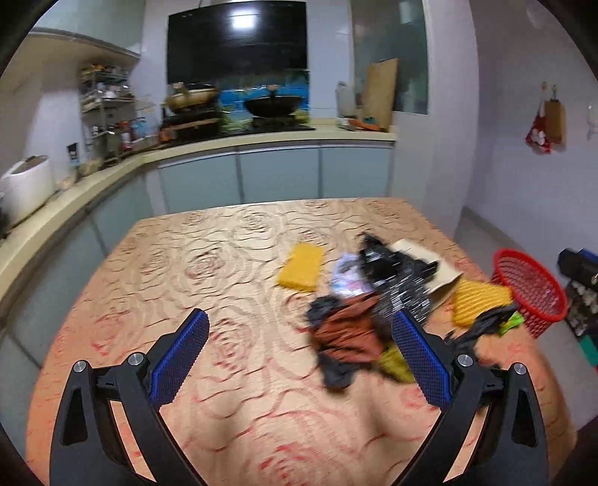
width across the yellow sponge @ (299, 274) - 4.3 cm
